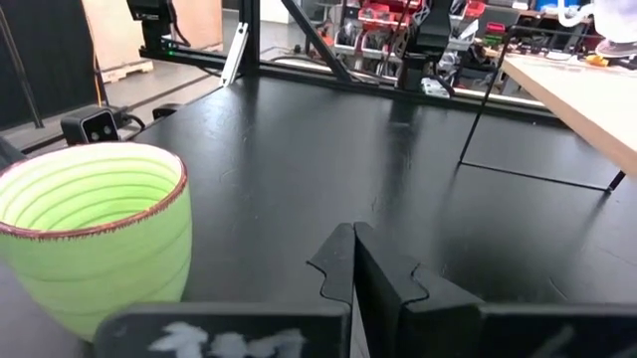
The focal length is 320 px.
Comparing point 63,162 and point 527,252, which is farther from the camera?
point 527,252

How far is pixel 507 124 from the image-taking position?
601 mm

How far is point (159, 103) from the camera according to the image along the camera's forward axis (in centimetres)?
288.3

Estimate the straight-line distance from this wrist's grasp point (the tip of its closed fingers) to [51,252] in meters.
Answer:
0.122

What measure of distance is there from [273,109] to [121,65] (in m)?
3.240

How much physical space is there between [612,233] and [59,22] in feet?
10.770

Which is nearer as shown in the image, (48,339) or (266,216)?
(48,339)

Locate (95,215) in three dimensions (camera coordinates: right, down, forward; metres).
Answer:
(-0.140, 0.022, 0.200)

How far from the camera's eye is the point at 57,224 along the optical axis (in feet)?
0.597

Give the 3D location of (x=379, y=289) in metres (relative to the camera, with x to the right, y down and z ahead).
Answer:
(0.013, 0.025, 0.073)

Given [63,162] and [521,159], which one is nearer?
[63,162]

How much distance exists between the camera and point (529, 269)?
28.6cm

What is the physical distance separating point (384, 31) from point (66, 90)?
8.172ft

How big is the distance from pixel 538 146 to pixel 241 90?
538 mm

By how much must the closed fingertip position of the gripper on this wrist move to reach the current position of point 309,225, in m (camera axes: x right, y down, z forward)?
(-0.022, 0.025, 0.203)

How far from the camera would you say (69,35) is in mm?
2462

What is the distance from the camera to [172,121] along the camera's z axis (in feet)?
1.583

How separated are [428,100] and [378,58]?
1600 mm

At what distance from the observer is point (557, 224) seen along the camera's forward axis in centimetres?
34.9

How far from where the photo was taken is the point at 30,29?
2.233m

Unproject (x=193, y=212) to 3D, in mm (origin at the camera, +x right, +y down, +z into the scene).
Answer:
(-123, 31, 313)

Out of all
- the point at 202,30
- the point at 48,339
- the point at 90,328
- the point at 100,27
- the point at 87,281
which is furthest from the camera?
the point at 202,30

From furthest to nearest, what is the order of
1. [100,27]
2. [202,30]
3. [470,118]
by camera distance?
[202,30]
[100,27]
[470,118]

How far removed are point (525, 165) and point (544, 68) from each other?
170 millimetres

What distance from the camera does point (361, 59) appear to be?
83.68 inches

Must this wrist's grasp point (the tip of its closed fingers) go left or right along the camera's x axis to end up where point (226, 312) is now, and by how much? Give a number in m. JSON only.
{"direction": "left", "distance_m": 0.021}

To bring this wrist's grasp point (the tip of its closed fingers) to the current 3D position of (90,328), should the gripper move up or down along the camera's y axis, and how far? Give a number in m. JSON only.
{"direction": "down", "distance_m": 0.058}
